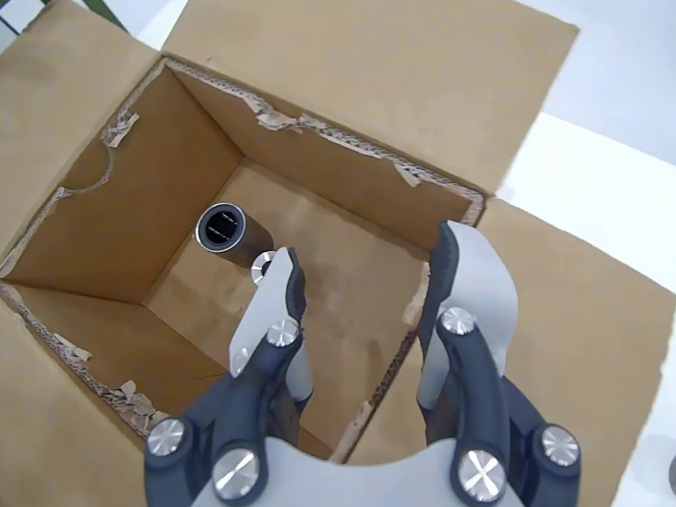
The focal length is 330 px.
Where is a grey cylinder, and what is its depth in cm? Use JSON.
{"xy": [222, 222], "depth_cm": 32.8}
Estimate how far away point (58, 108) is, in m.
0.25
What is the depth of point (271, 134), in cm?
28.8
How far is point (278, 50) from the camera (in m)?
0.24
